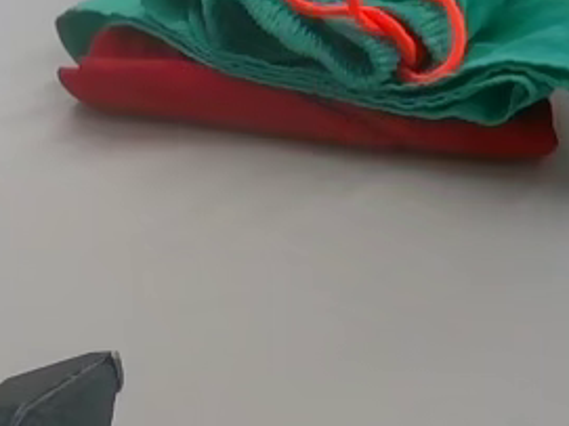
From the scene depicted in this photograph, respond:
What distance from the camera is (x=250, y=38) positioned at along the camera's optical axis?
36.5cm

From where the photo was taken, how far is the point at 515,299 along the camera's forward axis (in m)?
0.296

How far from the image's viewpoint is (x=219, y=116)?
37.0 centimetres

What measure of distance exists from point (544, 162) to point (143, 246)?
0.609ft

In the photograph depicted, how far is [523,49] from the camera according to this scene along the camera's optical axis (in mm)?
360

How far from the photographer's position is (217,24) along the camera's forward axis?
364 millimetres

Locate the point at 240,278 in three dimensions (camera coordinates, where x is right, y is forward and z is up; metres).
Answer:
(-0.016, 0.293, -0.023)

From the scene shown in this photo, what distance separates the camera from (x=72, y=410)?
83 mm

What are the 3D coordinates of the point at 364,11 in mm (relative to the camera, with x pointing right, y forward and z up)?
(33, 356, 84)

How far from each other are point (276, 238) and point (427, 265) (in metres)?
0.058

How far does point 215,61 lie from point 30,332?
0.155 metres

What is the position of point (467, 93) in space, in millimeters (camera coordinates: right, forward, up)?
(76, 351, 50)

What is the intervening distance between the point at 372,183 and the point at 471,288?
0.232ft

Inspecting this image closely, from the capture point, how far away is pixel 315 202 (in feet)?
1.095

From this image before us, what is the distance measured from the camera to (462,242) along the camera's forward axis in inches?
12.61

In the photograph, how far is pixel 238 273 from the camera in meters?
0.295

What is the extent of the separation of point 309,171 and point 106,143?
87 mm

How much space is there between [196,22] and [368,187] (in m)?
0.106
